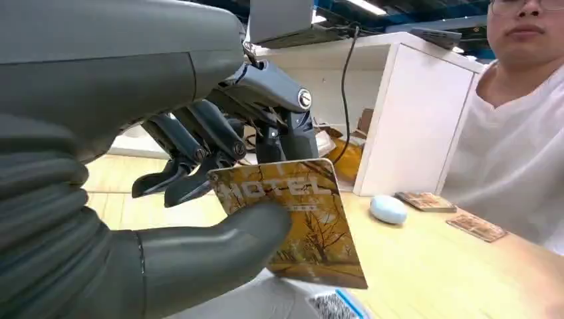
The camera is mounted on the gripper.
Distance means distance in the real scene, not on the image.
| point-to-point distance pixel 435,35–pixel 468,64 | 14.5 cm. |
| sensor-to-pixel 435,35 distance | 60.5 cm. |
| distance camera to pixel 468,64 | 68.1 cm. |
